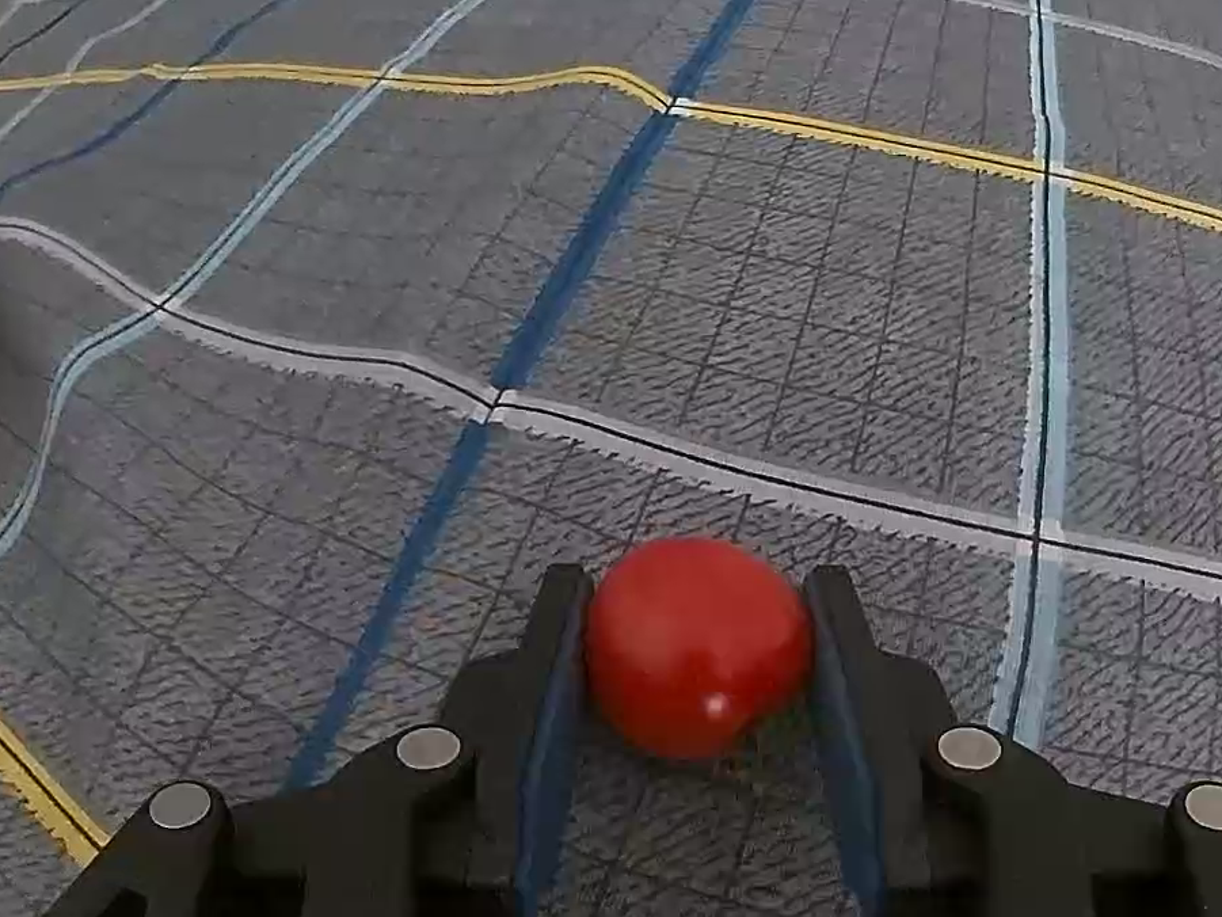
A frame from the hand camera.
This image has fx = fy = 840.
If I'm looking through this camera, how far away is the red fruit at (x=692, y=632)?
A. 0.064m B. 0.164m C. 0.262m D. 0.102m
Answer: D
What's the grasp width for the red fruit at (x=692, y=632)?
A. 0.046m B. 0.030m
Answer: B
